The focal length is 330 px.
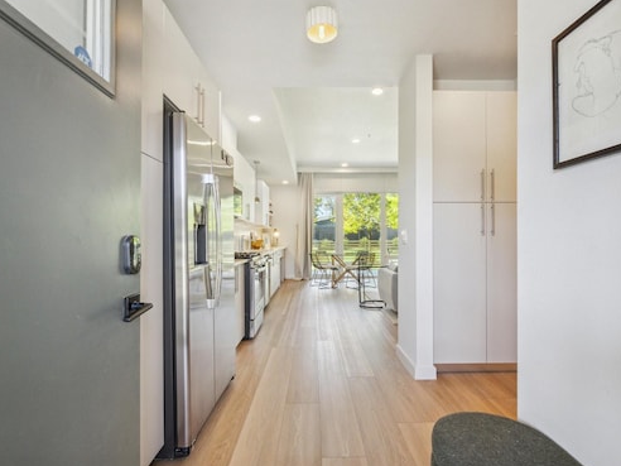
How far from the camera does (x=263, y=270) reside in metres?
4.26

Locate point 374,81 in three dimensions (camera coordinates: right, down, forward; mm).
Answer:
(589, -1390, 3072)

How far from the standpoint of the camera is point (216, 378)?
2053 millimetres

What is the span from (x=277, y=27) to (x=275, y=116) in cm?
180

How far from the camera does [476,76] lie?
3018 mm

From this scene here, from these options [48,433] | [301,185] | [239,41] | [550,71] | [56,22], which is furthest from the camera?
[301,185]

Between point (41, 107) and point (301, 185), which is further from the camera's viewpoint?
point (301, 185)

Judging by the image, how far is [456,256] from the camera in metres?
2.74

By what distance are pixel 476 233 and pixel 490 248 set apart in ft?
0.57

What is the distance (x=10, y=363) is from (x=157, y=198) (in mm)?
1091

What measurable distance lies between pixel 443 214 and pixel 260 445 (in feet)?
7.10

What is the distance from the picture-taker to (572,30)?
35.2 inches

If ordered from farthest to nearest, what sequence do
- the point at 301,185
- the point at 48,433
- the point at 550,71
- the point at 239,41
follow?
the point at 301,185 > the point at 239,41 > the point at 550,71 > the point at 48,433

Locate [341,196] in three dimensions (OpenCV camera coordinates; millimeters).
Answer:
(808, -937, 8557)

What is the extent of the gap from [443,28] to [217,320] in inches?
99.1

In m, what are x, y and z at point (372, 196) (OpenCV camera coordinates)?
(1.61, -0.93, 8.48)

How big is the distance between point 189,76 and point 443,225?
2.16 metres

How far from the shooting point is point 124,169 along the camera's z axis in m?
0.99

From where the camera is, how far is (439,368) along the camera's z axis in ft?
8.83

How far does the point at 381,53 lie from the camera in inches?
103

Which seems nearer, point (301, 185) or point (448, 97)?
point (448, 97)

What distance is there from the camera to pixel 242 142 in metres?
5.09

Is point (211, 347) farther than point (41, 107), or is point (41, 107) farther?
point (211, 347)
